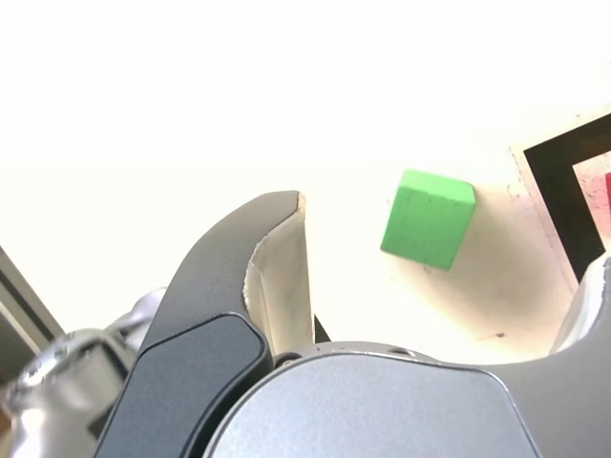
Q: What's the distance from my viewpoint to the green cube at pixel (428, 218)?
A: 193 millimeters
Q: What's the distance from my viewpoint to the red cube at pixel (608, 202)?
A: 199 millimeters
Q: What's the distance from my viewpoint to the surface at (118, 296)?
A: 358 millimeters
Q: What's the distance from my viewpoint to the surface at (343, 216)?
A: 252 millimeters
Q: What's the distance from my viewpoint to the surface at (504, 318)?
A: 242 millimeters
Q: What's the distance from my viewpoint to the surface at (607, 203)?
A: 199 millimeters
